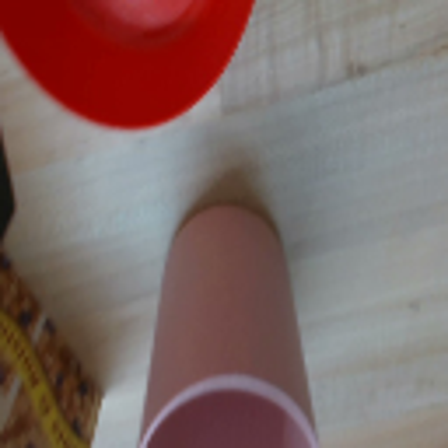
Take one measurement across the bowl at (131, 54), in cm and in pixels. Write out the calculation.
Real span ≈ 7.7 cm
Edges: (22, 64), (225, 64)
Apparent span = 225 - 22 = 203 px
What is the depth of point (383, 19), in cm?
19.7
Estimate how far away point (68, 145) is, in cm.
21.5
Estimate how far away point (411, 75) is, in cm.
20.7
